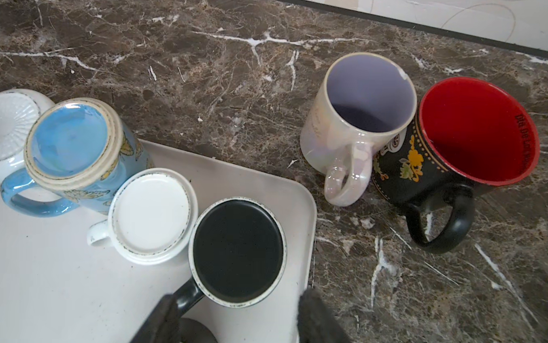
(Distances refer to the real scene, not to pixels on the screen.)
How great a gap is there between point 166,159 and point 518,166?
1.173 ft

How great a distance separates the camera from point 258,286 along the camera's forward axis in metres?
0.213

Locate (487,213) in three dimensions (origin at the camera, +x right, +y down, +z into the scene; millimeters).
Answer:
(254, 45, 369)

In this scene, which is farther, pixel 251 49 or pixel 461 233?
pixel 251 49

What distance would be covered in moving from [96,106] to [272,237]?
7.40 inches

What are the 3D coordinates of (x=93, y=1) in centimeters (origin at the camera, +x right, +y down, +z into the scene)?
(-30.3, -26.7, 40.2)

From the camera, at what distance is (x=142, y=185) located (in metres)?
0.239

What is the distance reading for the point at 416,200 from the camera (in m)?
0.320

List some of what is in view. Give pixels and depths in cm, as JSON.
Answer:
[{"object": "black flowered mug", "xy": [460, 138], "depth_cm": 34.2}, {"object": "cream tray", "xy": [40, 290], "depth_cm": 27.0}, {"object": "matte black mug", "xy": [238, 249], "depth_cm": 22.0}]

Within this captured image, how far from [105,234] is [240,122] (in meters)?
0.206

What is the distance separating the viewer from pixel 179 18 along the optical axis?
41.0 centimetres

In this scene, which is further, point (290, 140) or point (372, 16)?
point (372, 16)

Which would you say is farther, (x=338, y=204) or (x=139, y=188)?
(x=338, y=204)

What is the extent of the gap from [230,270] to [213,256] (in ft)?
0.057

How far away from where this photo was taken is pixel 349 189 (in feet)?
0.861

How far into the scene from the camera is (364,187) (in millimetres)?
258

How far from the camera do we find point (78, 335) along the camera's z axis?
264mm

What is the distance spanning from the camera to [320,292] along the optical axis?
1.028ft
